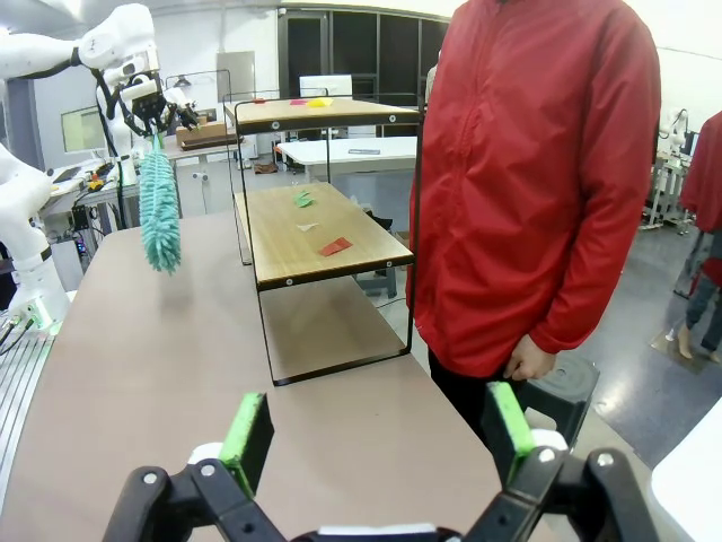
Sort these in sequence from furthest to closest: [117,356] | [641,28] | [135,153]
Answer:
[135,153]
[117,356]
[641,28]

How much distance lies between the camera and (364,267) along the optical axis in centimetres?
50.2

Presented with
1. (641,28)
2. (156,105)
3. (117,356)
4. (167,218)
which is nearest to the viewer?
(641,28)

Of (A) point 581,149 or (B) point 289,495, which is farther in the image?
(A) point 581,149

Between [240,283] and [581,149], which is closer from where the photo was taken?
[581,149]

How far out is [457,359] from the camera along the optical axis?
64.3 centimetres

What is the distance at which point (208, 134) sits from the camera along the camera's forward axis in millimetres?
2423

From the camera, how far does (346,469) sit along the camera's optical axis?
1.370ft

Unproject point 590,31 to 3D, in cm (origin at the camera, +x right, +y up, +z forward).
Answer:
(27.6, 30.1, 36.9)

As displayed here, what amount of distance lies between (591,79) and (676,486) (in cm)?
50.6

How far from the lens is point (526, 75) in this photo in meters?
0.444

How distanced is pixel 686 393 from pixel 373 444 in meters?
1.746

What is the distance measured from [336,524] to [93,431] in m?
0.346

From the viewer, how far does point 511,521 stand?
78 mm

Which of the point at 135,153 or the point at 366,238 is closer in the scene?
the point at 366,238

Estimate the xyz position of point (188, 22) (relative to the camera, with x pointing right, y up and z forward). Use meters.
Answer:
(-2.633, 3.939, 4.934)

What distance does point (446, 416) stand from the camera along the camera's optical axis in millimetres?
486

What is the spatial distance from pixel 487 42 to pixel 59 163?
266.42 inches

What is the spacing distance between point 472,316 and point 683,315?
2192 millimetres

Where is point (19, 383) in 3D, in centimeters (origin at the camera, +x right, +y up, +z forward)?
(-78.1, -23.5, 67.0)

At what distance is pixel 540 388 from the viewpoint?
105.3cm

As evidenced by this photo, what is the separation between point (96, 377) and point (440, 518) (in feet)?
1.732

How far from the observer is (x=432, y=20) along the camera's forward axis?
6.731 meters
